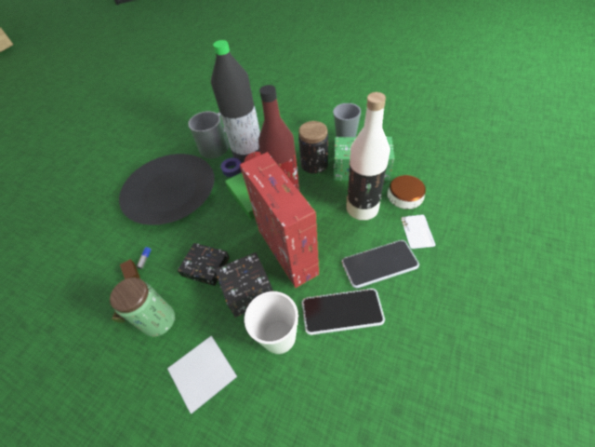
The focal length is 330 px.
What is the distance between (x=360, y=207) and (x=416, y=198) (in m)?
0.138

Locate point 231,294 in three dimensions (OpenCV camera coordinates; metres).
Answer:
(-0.125, 0.135, 0.636)

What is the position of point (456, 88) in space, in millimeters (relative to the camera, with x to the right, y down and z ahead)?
(510, -432, 1070)

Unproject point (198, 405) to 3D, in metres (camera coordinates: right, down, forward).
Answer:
(-0.173, 0.318, 0.585)

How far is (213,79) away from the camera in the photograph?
75.3cm

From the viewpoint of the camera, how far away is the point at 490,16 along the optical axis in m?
1.329

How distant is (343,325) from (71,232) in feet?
2.322

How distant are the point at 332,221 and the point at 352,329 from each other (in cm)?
26.1

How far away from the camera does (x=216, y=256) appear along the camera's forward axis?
733mm

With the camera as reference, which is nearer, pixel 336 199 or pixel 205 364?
pixel 205 364

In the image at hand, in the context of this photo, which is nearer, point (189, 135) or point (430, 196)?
point (430, 196)

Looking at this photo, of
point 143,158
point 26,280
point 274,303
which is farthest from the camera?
point 143,158

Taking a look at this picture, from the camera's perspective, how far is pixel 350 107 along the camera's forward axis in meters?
0.895

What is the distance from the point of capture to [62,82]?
4.204ft

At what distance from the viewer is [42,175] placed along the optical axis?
3.200 ft

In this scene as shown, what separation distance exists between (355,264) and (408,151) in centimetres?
39.2

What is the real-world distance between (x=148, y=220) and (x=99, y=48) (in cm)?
106.0

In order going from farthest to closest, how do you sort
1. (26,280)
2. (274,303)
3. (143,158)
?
(143,158)
(26,280)
(274,303)

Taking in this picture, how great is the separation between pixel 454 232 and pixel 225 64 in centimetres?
62.7

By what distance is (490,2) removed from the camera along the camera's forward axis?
1.400 meters

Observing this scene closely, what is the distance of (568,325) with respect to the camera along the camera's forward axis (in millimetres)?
619

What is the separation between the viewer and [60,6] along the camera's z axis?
5.723 ft

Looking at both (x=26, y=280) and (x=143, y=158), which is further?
(x=143, y=158)
